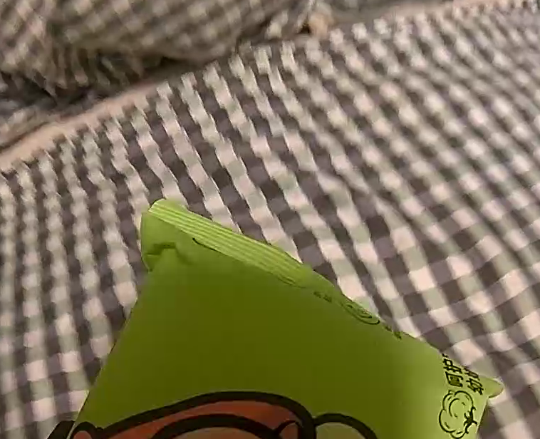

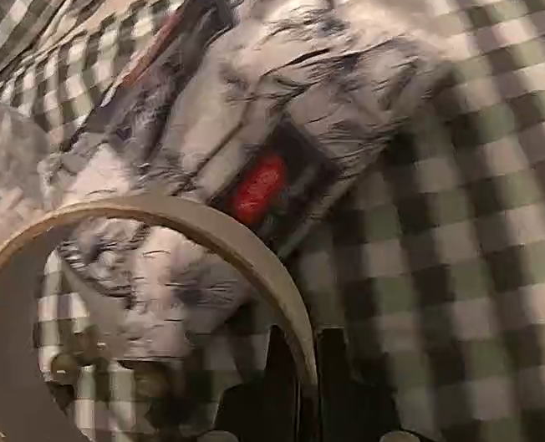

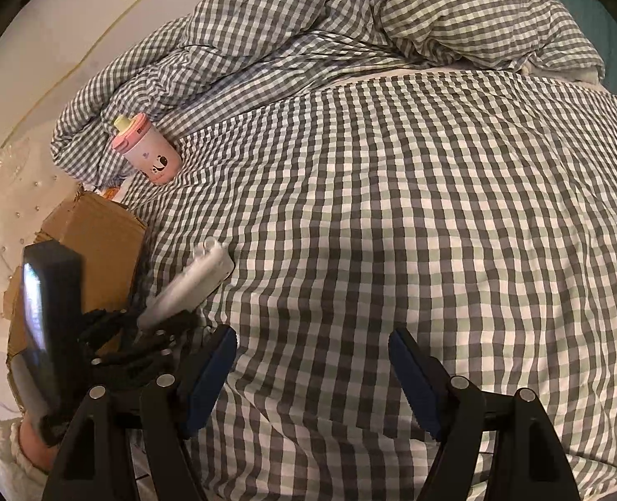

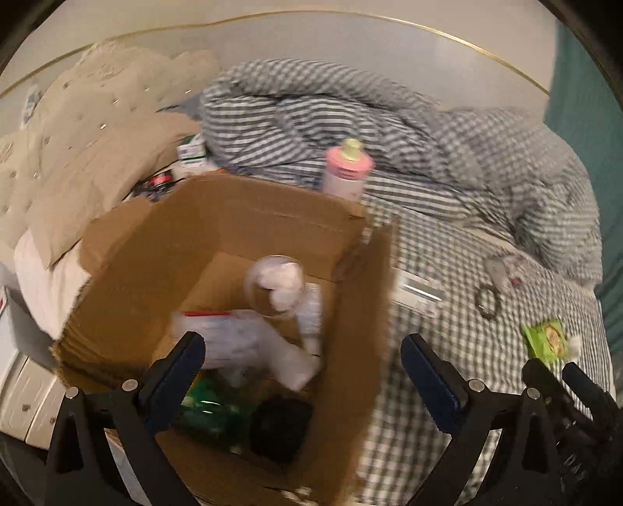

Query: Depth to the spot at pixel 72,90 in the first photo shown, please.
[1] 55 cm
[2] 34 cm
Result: 2
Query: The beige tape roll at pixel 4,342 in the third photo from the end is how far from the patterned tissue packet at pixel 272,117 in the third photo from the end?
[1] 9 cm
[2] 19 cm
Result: 1
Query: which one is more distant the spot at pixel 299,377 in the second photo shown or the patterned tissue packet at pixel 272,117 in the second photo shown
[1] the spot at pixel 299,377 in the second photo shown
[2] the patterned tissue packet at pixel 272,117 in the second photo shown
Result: 2
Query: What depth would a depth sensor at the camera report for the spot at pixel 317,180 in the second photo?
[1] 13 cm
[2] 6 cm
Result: 1
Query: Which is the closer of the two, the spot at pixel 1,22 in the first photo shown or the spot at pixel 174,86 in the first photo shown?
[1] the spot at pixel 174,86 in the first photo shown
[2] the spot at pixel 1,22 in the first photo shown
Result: 2
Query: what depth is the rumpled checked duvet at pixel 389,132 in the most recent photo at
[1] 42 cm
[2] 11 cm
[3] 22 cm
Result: 1
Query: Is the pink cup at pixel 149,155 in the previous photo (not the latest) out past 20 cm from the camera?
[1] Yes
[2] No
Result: 1
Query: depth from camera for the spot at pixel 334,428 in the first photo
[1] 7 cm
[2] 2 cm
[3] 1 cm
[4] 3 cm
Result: 1
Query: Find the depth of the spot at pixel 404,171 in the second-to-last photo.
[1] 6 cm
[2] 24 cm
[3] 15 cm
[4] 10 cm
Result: 2
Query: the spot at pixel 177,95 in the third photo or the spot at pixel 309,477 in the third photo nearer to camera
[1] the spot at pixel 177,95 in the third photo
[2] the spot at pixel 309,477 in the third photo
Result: 2
